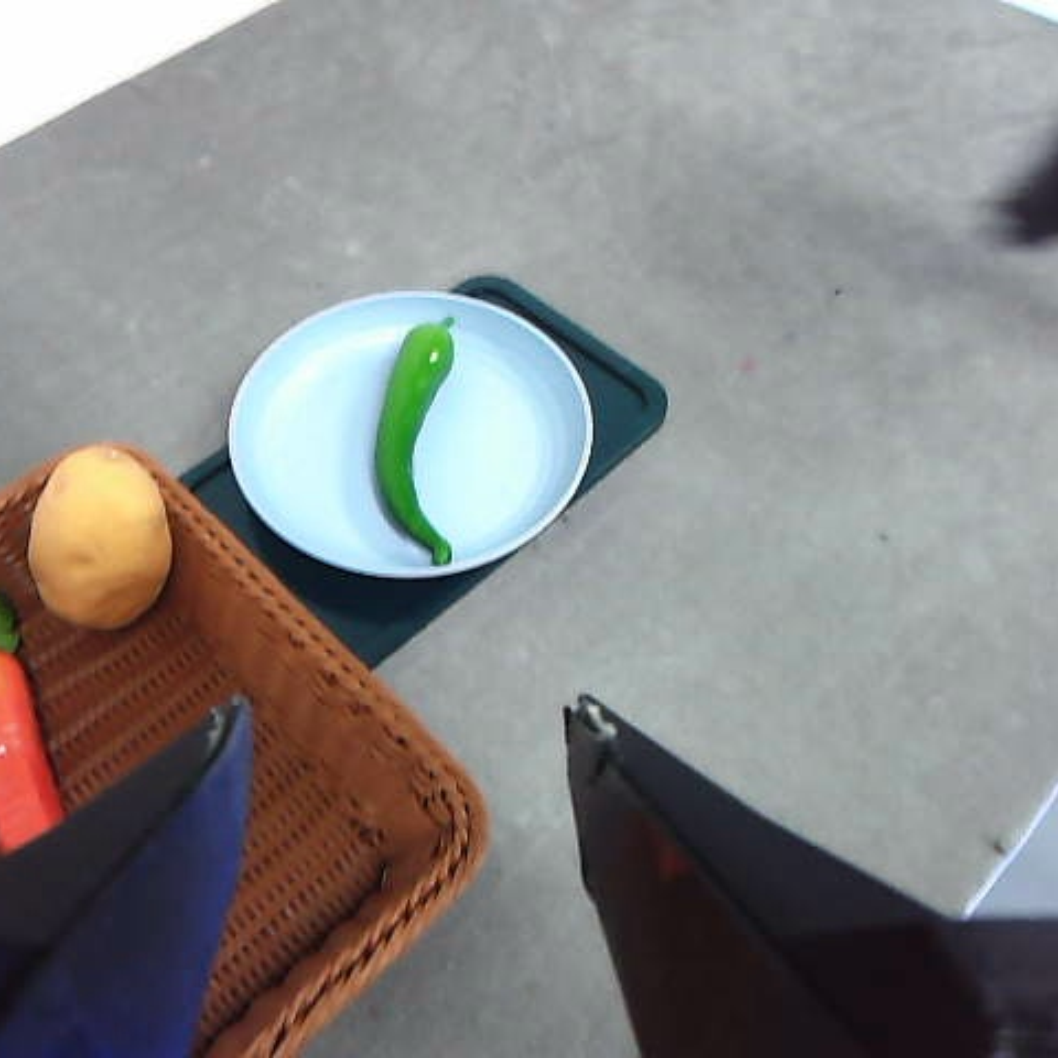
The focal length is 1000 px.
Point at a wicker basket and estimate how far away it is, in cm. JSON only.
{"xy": [366, 827], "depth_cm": 44.7}
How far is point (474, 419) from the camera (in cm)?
58.4
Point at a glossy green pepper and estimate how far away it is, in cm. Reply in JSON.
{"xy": [426, 353], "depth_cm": 58.0}
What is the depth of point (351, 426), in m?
0.585
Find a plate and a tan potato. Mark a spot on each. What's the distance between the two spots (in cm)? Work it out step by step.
Plate: pixel (505, 439), depth ~ 57.5 cm
Tan potato: pixel (98, 549), depth ~ 45.2 cm
Offset across the image ~ 20.5 cm
Depth offset = 57.5 - 45.2 = 12.3 cm
Distance = sqrt(offset across the image**2 + depth offset**2) = sqrt(20.5**2 + 12.3**2) = 23.9 cm
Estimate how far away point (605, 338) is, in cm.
61.9
